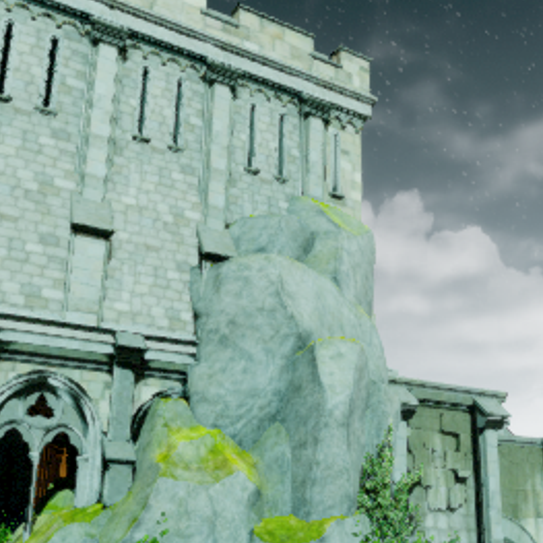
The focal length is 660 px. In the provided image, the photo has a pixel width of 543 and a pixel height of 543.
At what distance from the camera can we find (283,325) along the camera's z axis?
15900 millimetres

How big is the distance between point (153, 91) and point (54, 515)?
11272 millimetres

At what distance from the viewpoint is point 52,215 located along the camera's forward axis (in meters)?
16.3

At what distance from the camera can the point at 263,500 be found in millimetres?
14202

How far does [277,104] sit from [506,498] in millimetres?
14111

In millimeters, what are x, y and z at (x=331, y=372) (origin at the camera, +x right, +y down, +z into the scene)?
(1387, 2362, 14844)

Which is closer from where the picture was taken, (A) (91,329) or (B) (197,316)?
(A) (91,329)

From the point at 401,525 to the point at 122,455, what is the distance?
659cm

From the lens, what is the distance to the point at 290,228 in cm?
1805

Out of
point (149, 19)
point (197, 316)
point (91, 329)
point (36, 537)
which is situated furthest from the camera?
point (149, 19)

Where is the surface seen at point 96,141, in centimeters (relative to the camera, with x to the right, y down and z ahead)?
(-434, -314, 1738)

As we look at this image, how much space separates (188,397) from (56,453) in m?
6.03

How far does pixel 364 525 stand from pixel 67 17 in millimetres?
14811

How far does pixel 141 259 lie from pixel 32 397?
4.25 meters

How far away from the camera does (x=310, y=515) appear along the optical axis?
13.9 m

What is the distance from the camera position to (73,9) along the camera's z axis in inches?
723

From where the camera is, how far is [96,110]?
17.7 meters

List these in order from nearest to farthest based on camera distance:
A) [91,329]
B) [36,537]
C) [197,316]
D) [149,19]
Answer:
[36,537]
[91,329]
[197,316]
[149,19]

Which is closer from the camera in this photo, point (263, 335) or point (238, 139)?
point (263, 335)

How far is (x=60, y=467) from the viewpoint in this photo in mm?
19419

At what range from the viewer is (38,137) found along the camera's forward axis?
1697 cm

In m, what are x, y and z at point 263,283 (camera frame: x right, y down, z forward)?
(-0.17, 0.38, 16.19)

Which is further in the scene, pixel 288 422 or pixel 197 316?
pixel 197 316
